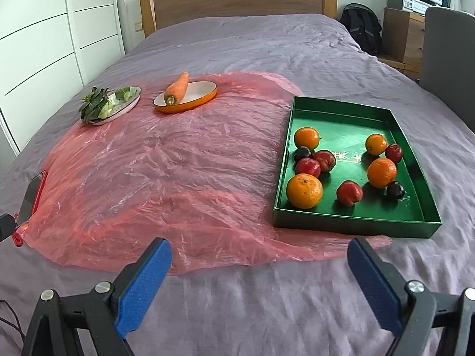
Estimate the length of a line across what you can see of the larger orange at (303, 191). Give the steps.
Real span: about 4.4 cm
Edges: (286, 191), (322, 191)
Span in the image = 322 - 286 = 36 px
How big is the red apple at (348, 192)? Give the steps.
Real span: about 3.0 cm
Edges: (341, 183), (356, 202)
Span in the image = sqrt((356 - 341)^2 + (202 - 183)^2) = 24 px
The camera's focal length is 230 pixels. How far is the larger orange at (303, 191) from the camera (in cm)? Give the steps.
Distance from the camera = focal length * real span / span in the image = 230 * 4.4 / 36 = 28.1 cm
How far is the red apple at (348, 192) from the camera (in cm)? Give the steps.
Distance from the camera = focal length * real span / span in the image = 230 * 3.0 / 24 = 28.8 cm
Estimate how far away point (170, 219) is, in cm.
25.8
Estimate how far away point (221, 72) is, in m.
0.681
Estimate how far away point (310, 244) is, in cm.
23.8
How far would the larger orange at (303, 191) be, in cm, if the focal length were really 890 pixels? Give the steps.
Distance from the camera = focal length * real span / span in the image = 890 * 4.4 / 36 = 108.8 cm
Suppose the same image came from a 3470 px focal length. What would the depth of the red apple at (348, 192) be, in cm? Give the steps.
Distance from the camera = focal length * real span / span in the image = 3470 * 3.0 / 24 = 433.8 cm
